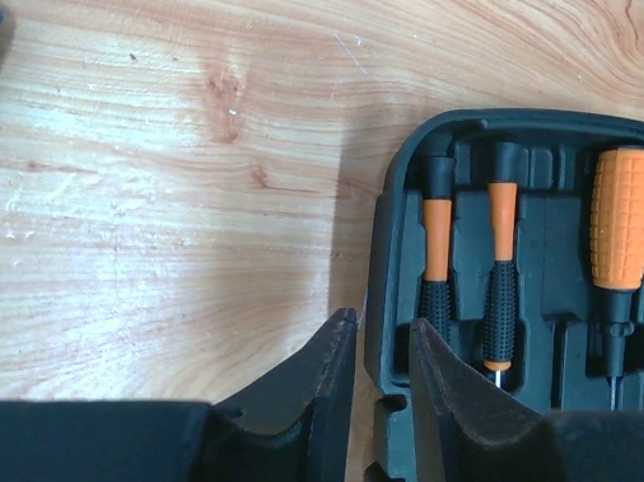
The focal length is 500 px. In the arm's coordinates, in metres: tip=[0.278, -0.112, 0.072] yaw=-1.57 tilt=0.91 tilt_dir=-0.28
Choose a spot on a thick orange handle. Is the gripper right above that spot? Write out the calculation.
Thick orange handle: pixel (435, 209)
Where the gripper would land: (332, 304)
Error right in the image ≈ 0.034 m
Error up in the image ≈ 0.039 m
Image right, in the arm's axes = (cos(yaw), sin(yaw)) = (cos(-1.57), sin(-1.57)) = (0.001, -1.000)
Image up, in the arm's axes = (-sin(yaw), cos(yaw)) = (1.000, 0.001)
Move = error right × image right + error up × image up = 0.034 × (0.001, -1.000) + 0.039 × (1.000, 0.001) = (0.039, -0.034) m
New position = tip + move = (0.278, -0.112) + (0.039, -0.034) = (0.317, -0.146) m
Distance to move = √(0.039² + (-0.034)²) = 0.052 m
Lined up (within 0.02 m)? 0.052 ≥ 0.02, so no
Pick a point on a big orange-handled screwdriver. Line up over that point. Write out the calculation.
Big orange-handled screwdriver: pixel (623, 205)
Where the gripper would land: (332, 304)
Error right in the image ≈ 0.120 m
Error up in the image ≈ 0.045 m
Image right, in the arm's axes = (cos(yaw), sin(yaw)) = (cos(-1.57), sin(-1.57)) = (0.001, -1.000)
Image up, in the arm's axes = (-sin(yaw), cos(yaw)) = (1.000, 0.001)
Move = error right × image right + error up × image up = 0.120 × (0.001, -1.000) + 0.045 × (1.000, 0.001) = (0.045, -0.120) m
New position = tip + move = (0.278, -0.112) + (0.045, -0.120) = (0.323, -0.232) m
Distance to move = √(0.045² + (-0.120)²) = 0.128 m
Already lined up (within 0.02 m)? 0.128 ≥ 0.02, so no
